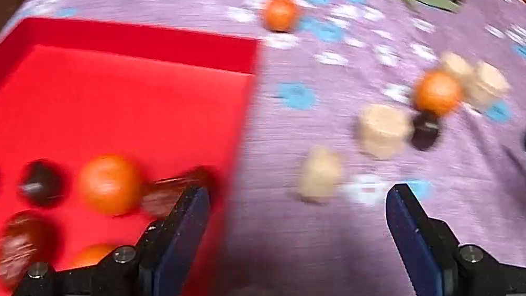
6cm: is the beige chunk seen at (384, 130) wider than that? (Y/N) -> N
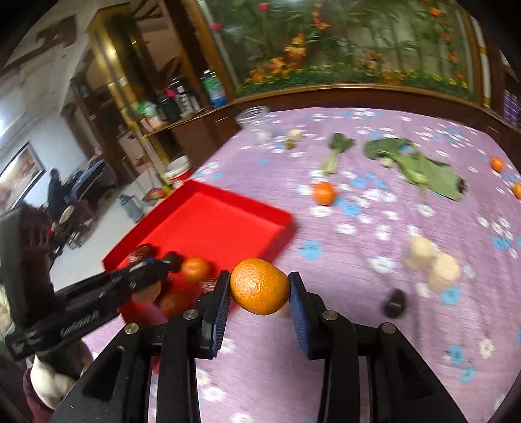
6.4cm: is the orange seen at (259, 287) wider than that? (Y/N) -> N
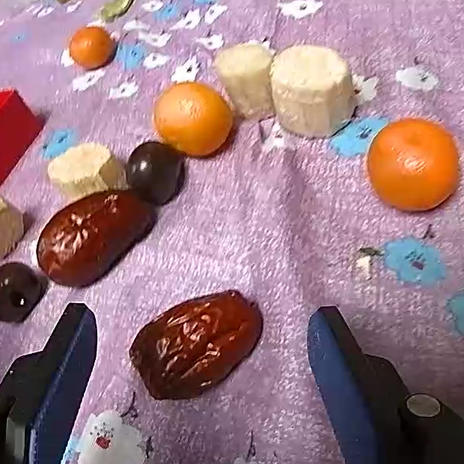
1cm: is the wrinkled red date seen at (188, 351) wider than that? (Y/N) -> Y
